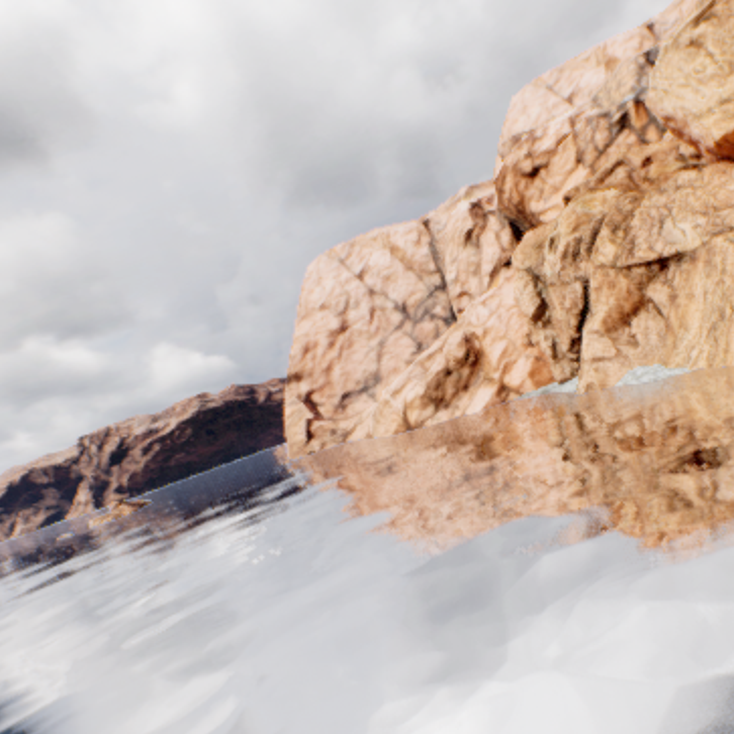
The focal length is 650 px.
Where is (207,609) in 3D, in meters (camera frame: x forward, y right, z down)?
(24.87, -5.98, 9.34)

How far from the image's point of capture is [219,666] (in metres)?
18.0

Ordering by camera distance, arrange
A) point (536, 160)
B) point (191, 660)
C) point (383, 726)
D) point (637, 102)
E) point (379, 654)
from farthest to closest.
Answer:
point (536, 160) > point (637, 102) > point (191, 660) > point (379, 654) > point (383, 726)

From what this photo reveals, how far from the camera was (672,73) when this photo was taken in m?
51.0

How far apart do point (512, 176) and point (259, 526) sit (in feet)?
163

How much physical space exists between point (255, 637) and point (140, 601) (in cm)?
1395

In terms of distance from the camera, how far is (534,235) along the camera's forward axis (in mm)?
61703

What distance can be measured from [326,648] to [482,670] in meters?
5.72

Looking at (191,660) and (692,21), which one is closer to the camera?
(191,660)

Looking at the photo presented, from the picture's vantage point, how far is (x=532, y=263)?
5746 cm

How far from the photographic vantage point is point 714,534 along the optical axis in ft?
45.6

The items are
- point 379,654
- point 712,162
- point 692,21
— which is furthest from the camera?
point 712,162

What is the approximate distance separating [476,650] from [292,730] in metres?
4.04

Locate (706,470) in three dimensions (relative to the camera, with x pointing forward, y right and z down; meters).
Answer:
(18.86, 10.72, 3.23)

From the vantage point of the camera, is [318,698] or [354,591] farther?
[354,591]

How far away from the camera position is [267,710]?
14.0 m

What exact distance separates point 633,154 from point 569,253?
14.1 metres

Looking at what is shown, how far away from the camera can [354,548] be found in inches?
1008

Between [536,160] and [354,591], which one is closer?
[354,591]

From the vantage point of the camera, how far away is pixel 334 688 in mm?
13771

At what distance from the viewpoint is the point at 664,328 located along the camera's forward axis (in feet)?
149

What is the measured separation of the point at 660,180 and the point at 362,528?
44783mm

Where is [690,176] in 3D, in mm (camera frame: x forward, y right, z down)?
(49855, 25544, -14853)
